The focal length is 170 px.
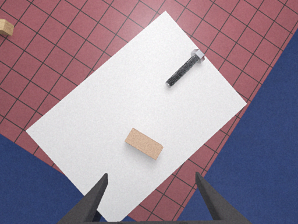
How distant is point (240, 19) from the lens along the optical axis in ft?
1.44

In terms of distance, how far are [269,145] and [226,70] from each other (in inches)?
48.07

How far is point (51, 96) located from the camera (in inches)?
16.21

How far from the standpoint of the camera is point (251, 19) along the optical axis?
44.1 cm

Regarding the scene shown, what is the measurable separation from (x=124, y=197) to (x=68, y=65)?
0.34m

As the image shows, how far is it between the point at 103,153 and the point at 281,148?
4.850 feet

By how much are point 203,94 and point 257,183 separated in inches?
50.44

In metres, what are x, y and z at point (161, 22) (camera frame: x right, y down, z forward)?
(0.032, -0.219, 0.427)

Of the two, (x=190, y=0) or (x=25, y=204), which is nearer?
(x=190, y=0)

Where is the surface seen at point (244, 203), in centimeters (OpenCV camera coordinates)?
(72.3, 69.2, 131.8)

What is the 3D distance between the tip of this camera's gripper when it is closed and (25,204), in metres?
1.51

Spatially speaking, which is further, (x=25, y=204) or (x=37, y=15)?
(x=25, y=204)

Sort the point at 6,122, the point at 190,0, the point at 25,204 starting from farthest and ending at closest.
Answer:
the point at 25,204, the point at 190,0, the point at 6,122

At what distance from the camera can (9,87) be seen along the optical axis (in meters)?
0.41

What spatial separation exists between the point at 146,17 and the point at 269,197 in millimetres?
1566

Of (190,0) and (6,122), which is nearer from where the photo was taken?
(6,122)

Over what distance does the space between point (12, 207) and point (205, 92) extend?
1.55 meters

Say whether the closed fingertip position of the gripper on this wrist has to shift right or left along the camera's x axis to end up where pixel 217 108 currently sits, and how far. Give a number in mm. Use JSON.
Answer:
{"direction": "right", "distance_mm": 168}

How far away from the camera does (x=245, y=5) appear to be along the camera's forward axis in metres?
0.44

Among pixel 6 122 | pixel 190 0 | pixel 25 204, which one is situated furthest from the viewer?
pixel 25 204

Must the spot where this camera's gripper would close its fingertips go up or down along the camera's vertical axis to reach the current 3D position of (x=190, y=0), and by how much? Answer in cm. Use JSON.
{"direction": "up", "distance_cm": 34.1}

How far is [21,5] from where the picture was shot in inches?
16.27

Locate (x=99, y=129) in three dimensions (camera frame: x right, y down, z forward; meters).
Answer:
(-0.117, 0.041, 0.414)

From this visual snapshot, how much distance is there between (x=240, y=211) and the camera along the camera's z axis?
131.5 centimetres

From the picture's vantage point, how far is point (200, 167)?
0.42 m

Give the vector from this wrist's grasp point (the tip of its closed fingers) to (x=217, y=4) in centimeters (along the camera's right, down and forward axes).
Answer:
(17.1, -33.2, 27.4)

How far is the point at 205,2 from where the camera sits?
0.44 metres
